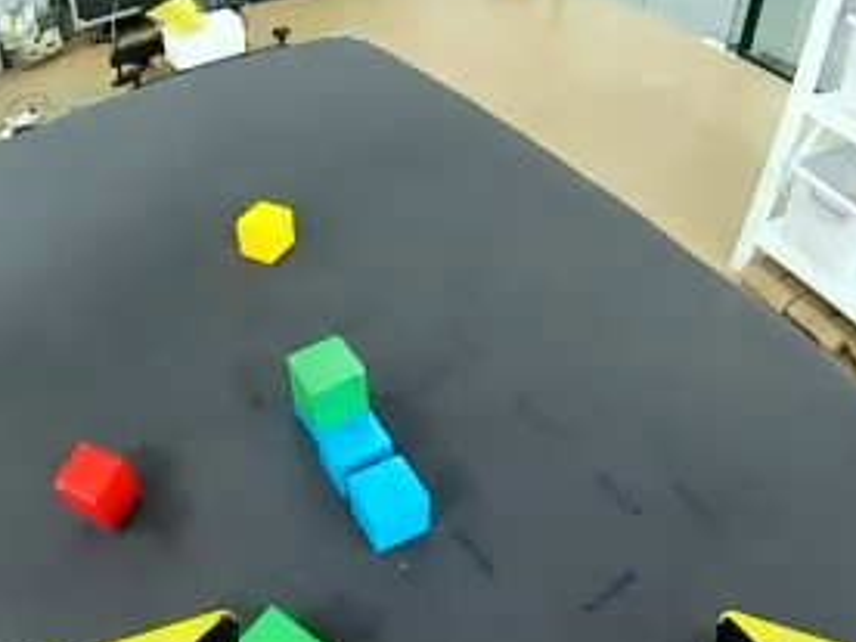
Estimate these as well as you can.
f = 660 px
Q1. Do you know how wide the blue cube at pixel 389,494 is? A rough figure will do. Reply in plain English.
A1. Close to 4 centimeters.

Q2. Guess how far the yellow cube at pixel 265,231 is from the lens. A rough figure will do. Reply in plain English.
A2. Depth: 43 centimeters.

